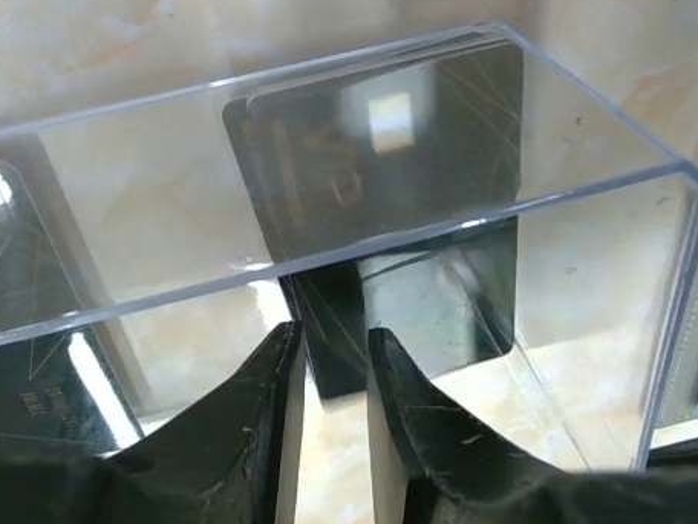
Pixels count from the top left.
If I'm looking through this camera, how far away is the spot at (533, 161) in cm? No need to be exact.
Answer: 15 centimetres.
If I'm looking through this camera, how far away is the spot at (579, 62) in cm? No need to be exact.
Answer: 14 centimetres.
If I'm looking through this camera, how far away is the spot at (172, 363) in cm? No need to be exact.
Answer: 17 centimetres.
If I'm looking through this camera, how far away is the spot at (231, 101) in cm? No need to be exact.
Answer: 13 centimetres.
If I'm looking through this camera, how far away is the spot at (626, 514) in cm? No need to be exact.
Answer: 3 centimetres.
